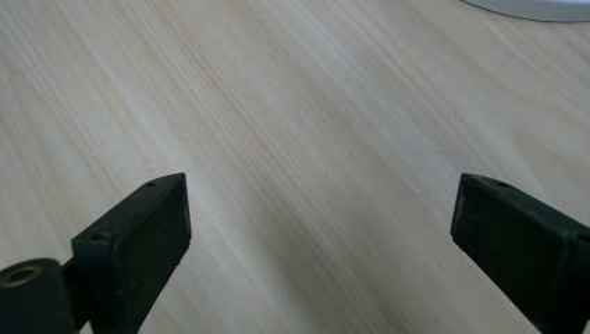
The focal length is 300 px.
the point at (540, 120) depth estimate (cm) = 13.7
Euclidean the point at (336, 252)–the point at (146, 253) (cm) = 8.5
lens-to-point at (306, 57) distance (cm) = 14.8
